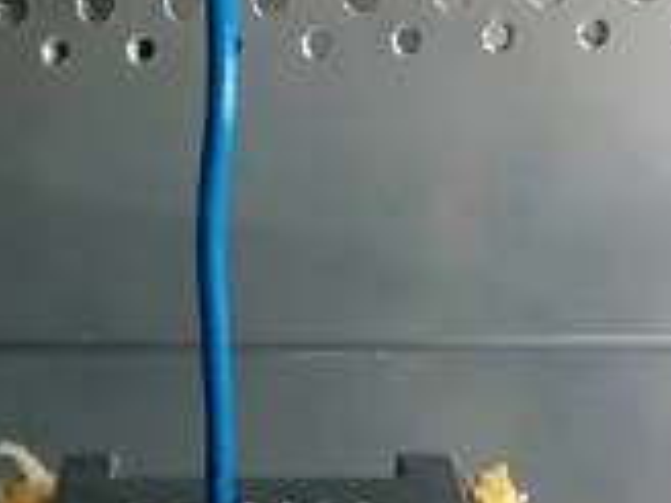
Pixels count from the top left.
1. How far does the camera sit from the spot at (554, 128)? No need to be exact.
Somewhere near 11 inches.
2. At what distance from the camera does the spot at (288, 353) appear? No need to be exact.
Around 12 inches.
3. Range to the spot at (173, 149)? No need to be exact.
Roughly 11 inches.
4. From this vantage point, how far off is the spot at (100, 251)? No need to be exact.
Around 11 inches.
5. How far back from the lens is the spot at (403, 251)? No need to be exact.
Roughly 11 inches from the viewpoint.
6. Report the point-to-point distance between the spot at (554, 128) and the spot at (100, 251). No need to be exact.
I get 4 inches.
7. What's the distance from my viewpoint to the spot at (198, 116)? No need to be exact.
I'd estimate 11 inches.
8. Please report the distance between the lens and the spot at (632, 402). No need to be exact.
Roughly 12 inches from the viewpoint.
